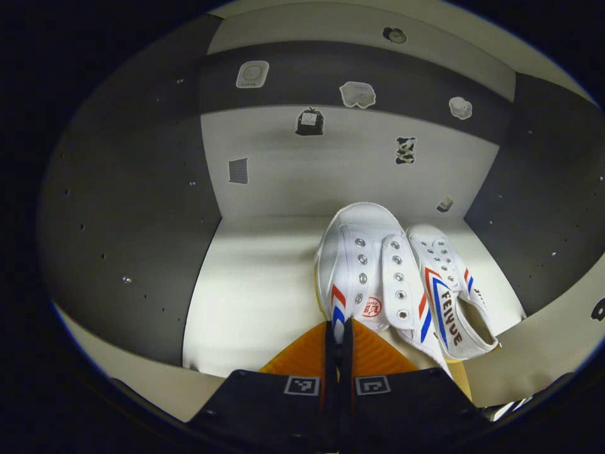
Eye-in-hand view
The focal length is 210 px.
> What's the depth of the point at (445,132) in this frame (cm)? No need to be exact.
22cm
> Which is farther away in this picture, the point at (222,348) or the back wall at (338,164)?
The back wall at (338,164)
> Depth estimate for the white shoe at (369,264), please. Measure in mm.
153mm
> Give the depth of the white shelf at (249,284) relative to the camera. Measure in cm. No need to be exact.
24cm
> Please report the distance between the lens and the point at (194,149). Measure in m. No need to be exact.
0.23m
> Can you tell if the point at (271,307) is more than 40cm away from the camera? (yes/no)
No
